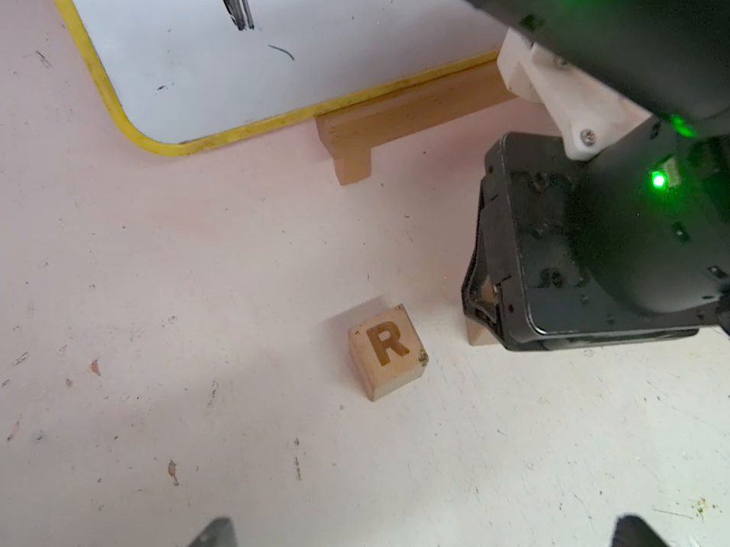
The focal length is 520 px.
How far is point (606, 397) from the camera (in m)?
0.275
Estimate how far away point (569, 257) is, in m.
0.174
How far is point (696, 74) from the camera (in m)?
0.099
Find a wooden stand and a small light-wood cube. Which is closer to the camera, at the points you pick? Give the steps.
Wooden stand: pixel (470, 90), depth ≈ 28.1 cm
Small light-wood cube: pixel (388, 355), depth ≈ 24.0 cm
Depths: 24.0 < 28.1
Closer to the camera: small light-wood cube
